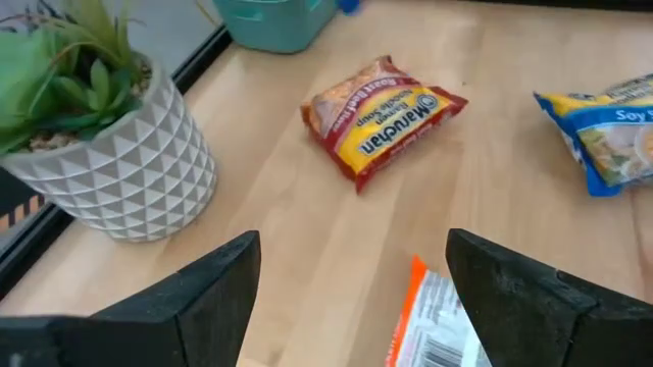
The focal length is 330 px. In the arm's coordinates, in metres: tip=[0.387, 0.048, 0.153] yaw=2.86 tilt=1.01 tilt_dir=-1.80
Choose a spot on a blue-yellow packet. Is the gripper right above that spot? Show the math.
Blue-yellow packet: pixel (604, 121)
Spot straight below the gripper: (363, 348)
Offset right in the image: about 0.215 m
Offset up in the image: about 0.161 m
Image right, in the arm's axes = (cos(yaw), sin(yaw)) = (cos(2.86), sin(2.86)) = (-0.961, 0.278)
Image up, in the arm's axes = (-sin(yaw), cos(yaw)) = (-0.278, -0.961)
Move = offset right * image right + offset up * image up = 0.215 * (-0.961, 0.278) + 0.161 * (-0.278, -0.961) = (-0.251, -0.095) m
New position = tip + move = (0.387, 0.048) + (-0.251, -0.095) = (0.136, -0.047) m
Length of the move = sqrt((-0.251)^2 + (-0.095)^2) = 0.268 m
Lined up (within 0.02 m)? 0.268 >= 0.02, so no
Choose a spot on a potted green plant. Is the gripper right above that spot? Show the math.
Potted green plant: pixel (103, 144)
Spot straight below the gripper: (363, 348)
Offset right in the image: about -0.158 m
Offset up in the image: about 0.099 m
Image right, in the arm's axes = (cos(yaw), sin(yaw)) = (cos(2.86), sin(2.86)) = (-0.961, 0.278)
Image up, in the arm's axes = (-sin(yaw), cos(yaw)) = (-0.278, -0.961)
Move = offset right * image right + offset up * image up = -0.158 * (-0.961, 0.278) + 0.099 * (-0.278, -0.961) = (0.124, -0.139) m
New position = tip + move = (0.387, 0.048) + (0.124, -0.139) = (0.511, -0.091) m
Length of the move = sqrt(0.124^2 + (-0.139)^2) = 0.186 m
Lined up (within 0.02 m)? 0.186 >= 0.02, so no
